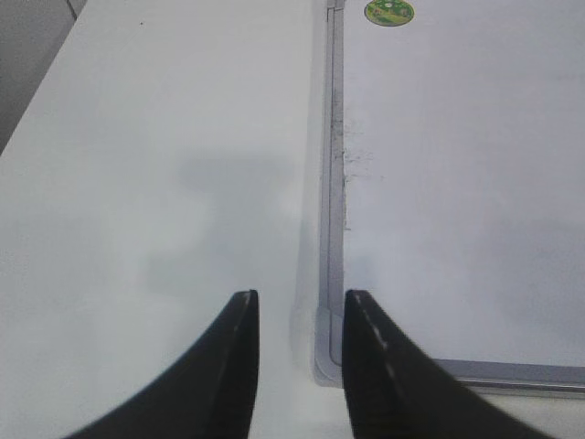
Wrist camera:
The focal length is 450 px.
Q1. The spot at pixel (x=580, y=252) or the spot at pixel (x=144, y=96), farther from camera?
1. the spot at pixel (x=580, y=252)
2. the spot at pixel (x=144, y=96)
A1. 2

Q2. Which is nearest the camera out of the spot at pixel (x=436, y=353) and the spot at pixel (x=374, y=232)?
1. the spot at pixel (x=436, y=353)
2. the spot at pixel (x=374, y=232)
A2. 1

Q3. I'd like to know which is nearer the camera: the spot at pixel (x=557, y=55) or the spot at pixel (x=57, y=344).
1. the spot at pixel (x=557, y=55)
2. the spot at pixel (x=57, y=344)
A3. 2

Q4. Estimate depth: the spot at pixel (x=177, y=155).
1. 789 mm
2. 413 mm
A4. 2

Q5. dist the spot at pixel (x=57, y=344) to the spot at pixel (x=144, y=96)?
1. 253 mm
2. 126 mm
A5. 1

